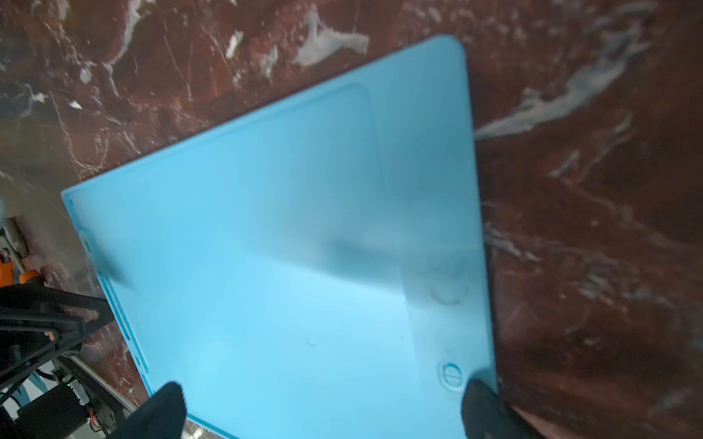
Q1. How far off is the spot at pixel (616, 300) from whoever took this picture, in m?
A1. 0.079

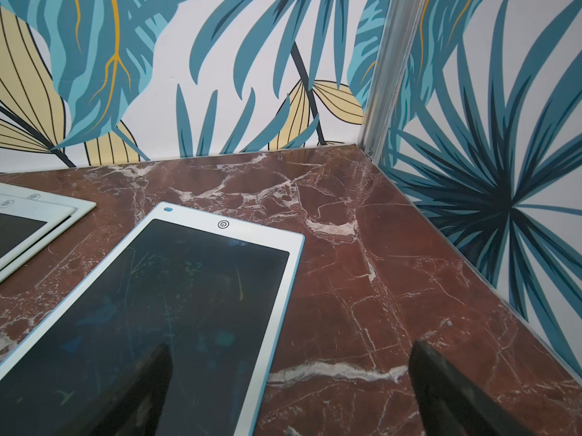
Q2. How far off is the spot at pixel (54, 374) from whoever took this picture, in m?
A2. 0.175

